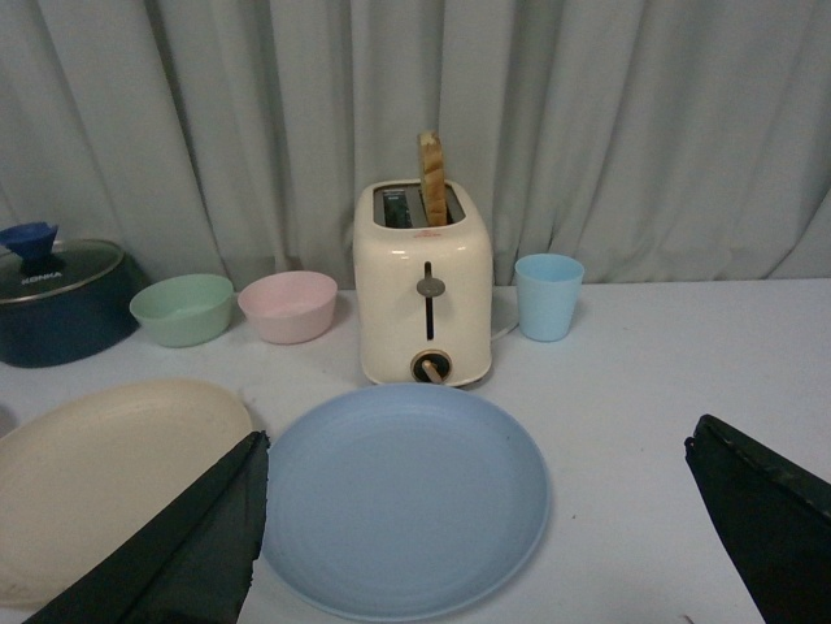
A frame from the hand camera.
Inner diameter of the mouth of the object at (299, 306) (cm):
10.3 cm
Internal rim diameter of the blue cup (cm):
7.1 cm
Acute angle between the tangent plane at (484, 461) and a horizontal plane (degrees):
8 deg
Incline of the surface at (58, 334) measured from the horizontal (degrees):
84 deg
